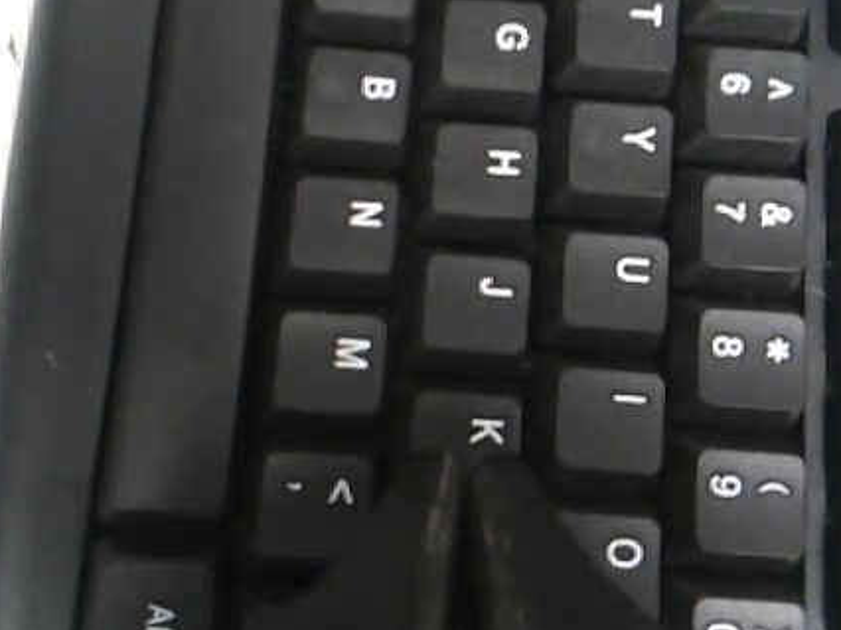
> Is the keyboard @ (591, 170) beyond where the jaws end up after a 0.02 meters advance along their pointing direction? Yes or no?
yes
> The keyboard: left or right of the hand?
right
